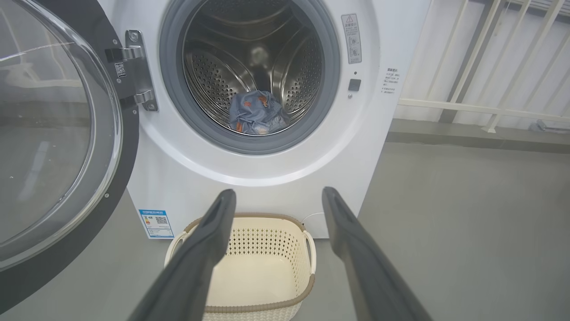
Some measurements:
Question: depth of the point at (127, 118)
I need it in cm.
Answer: 35.1

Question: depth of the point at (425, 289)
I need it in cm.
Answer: 52.7

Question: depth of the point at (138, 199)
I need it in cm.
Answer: 51.0

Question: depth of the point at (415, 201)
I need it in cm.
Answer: 83.1

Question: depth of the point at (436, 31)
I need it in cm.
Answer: 115.7

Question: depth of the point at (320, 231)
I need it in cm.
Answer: 61.4

